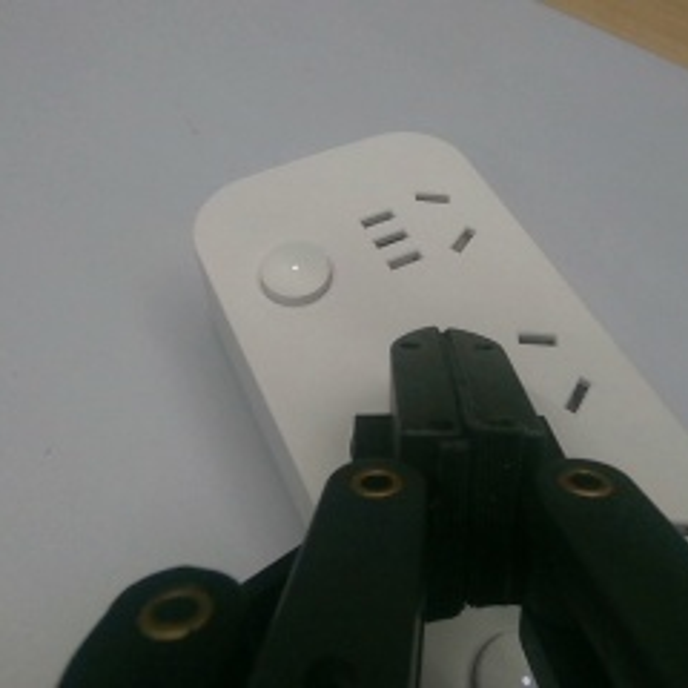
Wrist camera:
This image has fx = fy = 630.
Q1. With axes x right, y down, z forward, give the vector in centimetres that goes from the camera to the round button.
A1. (-1.6, -1.5, 12.9)

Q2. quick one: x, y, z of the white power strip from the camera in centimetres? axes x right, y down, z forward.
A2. (-0.2, -2.1, 13.5)

